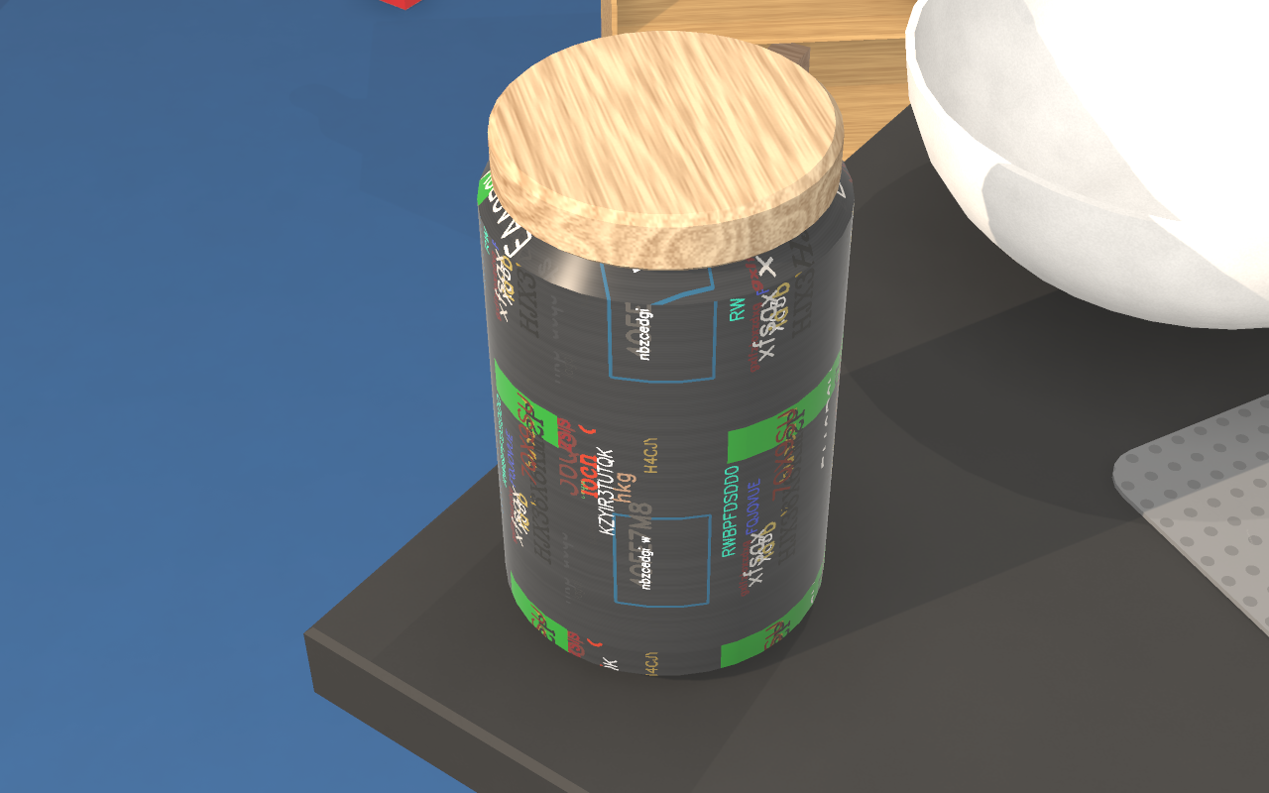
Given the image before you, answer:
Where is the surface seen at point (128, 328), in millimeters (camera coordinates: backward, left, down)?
(-1914, 523, -70)

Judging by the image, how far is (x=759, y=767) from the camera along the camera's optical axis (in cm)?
46.5

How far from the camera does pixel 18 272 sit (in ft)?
6.526

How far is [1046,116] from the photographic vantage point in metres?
0.664

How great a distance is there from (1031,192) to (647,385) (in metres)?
0.176

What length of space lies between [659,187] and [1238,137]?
13.40 inches

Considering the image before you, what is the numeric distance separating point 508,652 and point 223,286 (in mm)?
1536

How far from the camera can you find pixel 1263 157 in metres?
0.657

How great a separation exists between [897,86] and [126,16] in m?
1.050

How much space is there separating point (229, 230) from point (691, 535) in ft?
5.496

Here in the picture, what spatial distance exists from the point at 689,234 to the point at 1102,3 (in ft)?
1.104

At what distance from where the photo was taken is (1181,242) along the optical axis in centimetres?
52.1

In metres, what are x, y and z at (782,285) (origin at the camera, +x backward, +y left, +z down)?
(-0.408, -0.033, -0.024)

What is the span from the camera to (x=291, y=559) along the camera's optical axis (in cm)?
166.0

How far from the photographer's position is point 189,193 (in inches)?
82.60

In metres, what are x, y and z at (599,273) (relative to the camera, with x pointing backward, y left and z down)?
(-0.404, 0.008, -0.027)

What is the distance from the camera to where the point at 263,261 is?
78.74 inches

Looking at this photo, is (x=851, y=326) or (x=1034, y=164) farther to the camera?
(x=1034, y=164)

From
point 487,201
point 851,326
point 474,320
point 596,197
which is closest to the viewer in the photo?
point 596,197

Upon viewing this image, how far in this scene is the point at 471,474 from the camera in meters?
1.743

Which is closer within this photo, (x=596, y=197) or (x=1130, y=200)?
(x=596, y=197)

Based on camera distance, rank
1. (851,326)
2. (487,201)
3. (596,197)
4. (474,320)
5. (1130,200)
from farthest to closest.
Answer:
(474,320) > (1130,200) > (851,326) > (487,201) > (596,197)
